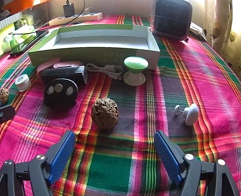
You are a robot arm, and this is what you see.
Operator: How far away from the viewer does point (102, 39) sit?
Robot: 27.9 centimetres or so.
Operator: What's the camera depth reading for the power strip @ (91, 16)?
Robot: Roughly 42.8 centimetres from the viewpoint.
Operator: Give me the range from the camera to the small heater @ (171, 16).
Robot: Roughly 26.1 centimetres.
